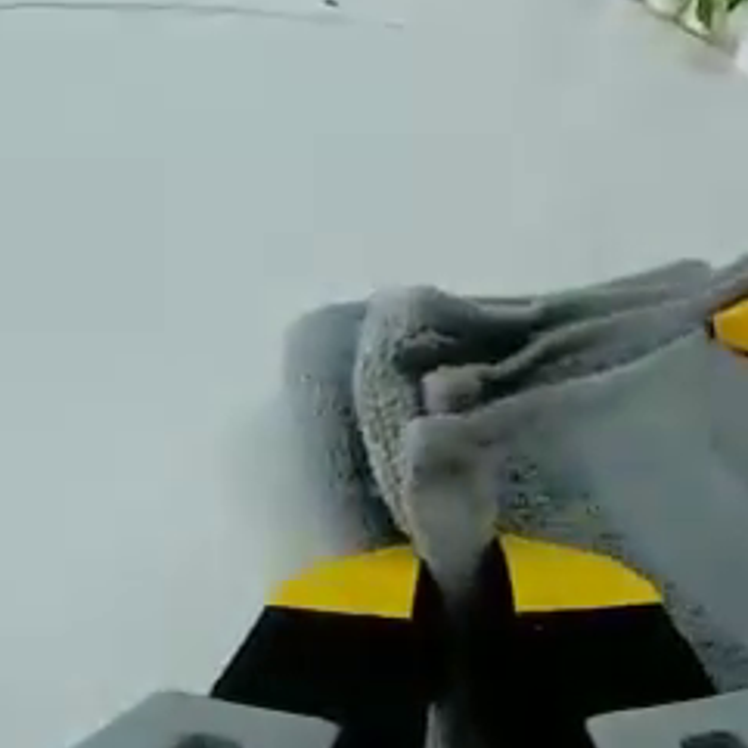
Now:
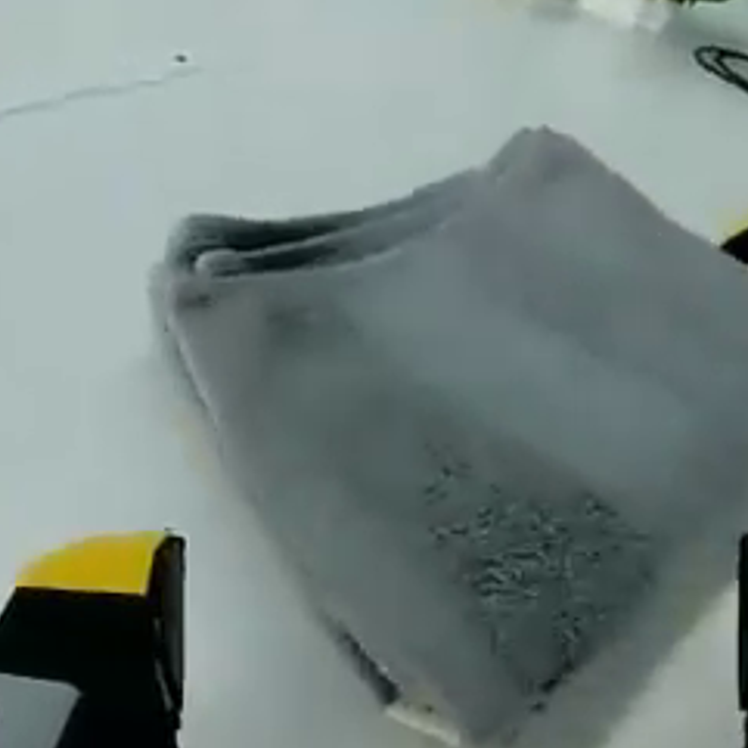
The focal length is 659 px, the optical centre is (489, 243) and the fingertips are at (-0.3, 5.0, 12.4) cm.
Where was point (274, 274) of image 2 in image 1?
[505, 401]
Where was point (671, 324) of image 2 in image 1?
out of view
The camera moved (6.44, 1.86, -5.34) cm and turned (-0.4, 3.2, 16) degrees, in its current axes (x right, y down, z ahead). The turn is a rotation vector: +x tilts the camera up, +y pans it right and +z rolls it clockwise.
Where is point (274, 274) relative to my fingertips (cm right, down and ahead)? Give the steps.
Same point in image 1: (505, 401)
Lens distortion: small
With the camera's turn undone = (505, 401) rotated by (0.4, -3.2, -16) degrees = (511, 391)
Disparity in x = 511 − 274 = 237 px
Pixels from centre = 511 − 489 = 22 px
Depth = (focal length × move right − pixels from centre × move ahead) / disparity = (659 × 6.44 − 22 × (-5.34)) / 237 = (4243.96 − (-117.48)) / 237 = 4361.44 / 237 = 18.4 cm
Right of the camera ≈ -6.2 cm
Down from the camera ≈ 0.9 cm
From the fingertips = (right, down, depth) − fingertips = (-6.2, 0.9, 18.4) − (-0.3, 5.0, 12.4) = (-5.9, -4.1, 6.0) cm
Would the fingertips close on that exact spot? no
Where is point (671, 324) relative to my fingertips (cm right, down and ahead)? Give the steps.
Same point in image 1: out of view, so can't triangulate
Depth by eye ≈ 20.2 cm
Right of the camera ≈ 5.8 cm
Down from the camera ≈ 2.6 cm
From the fingertips = (right, down, depth) − fingertips = (5.8, 2.6, 20.2) − (-0.3, 5.0, 12.4) = (6.1, -2.4, 7.8) cm
Would the fingertips close on that exact spot? no
